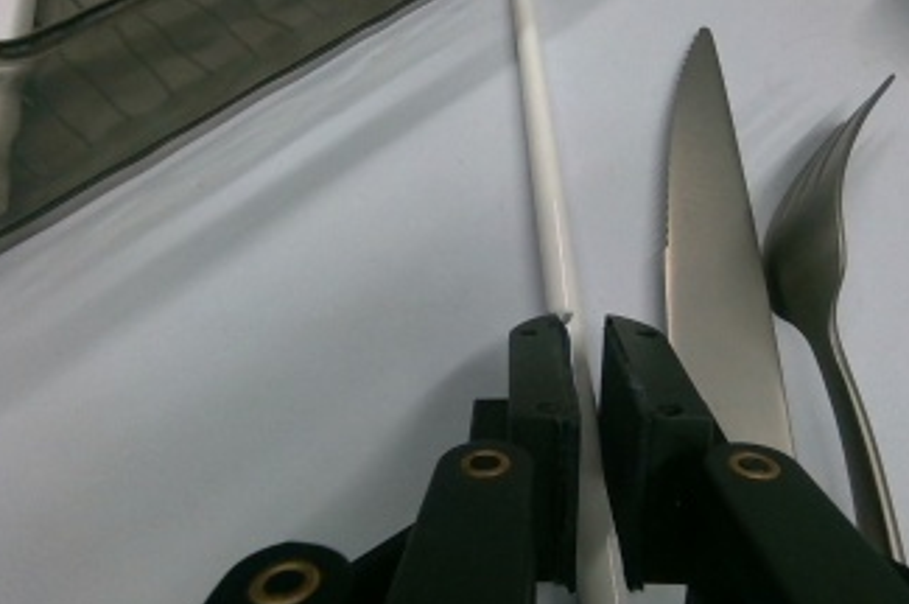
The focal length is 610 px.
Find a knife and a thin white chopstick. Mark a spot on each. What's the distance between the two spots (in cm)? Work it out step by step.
Knife: at (714, 289), depth ≈ 12.4 cm
Thin white chopstick: at (599, 563), depth ≈ 8.5 cm
Offset in the image plane ≈ 4.9 cm
Depth offset = 12.4 − 8.5 = 3.9 cm
Distance = √(offset in the image plane² + depth offset²) = √(4.9² + 3.9²) = 6.3 cm
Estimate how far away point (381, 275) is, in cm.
12.4
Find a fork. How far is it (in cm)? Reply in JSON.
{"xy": [806, 236], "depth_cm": 11.8}
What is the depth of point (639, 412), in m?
0.076
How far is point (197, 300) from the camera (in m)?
0.120
